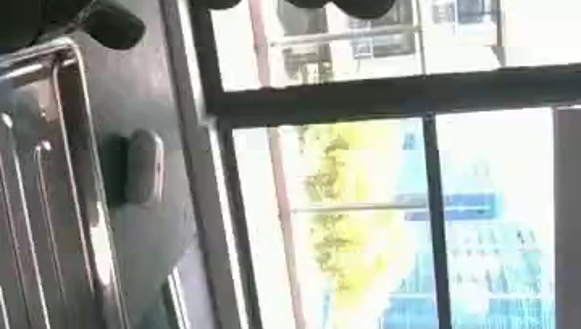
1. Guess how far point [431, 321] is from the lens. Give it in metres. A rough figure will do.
That's 2.5 m.
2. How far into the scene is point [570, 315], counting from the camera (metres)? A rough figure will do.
Roughly 2.0 m from the viewpoint.
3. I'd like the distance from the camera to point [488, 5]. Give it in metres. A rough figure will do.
Approximately 2.1 m.
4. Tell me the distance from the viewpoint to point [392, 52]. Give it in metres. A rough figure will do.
Somewhere near 2.2 m.
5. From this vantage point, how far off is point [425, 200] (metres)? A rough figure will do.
2.4 m, roughly.
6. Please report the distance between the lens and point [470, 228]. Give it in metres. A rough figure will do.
Looks like 2.3 m.
